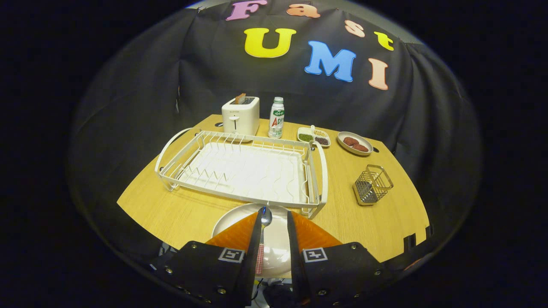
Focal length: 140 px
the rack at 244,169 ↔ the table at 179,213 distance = 244 millimetres.
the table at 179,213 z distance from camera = 256 millimetres.
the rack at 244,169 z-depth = 415 millimetres.
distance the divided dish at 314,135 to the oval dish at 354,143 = 210 millimetres.
